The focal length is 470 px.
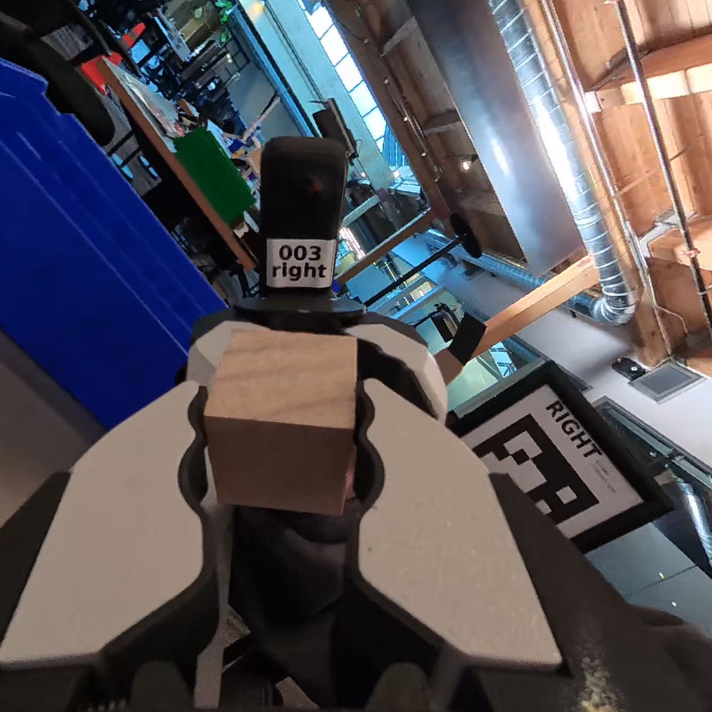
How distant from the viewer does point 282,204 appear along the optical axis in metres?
0.259

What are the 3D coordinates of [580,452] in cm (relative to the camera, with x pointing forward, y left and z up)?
(70.6, -30.8, -14.5)

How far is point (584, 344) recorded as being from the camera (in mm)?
5043

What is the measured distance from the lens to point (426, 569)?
71 millimetres

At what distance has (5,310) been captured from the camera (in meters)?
0.317

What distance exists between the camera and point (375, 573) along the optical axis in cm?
6.9

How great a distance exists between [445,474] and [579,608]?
0.102ft

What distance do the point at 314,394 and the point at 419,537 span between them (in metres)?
0.054

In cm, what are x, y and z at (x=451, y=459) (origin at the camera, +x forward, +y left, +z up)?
(9.8, -1.9, -2.2)

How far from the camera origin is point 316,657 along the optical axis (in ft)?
1.406

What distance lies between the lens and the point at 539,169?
4.261 metres

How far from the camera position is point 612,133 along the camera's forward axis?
13.722 feet

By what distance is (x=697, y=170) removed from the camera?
158.27 inches

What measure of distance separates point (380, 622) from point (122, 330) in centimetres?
32.3

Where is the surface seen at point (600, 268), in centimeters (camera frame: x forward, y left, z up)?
(421.9, -188.2, 63.0)
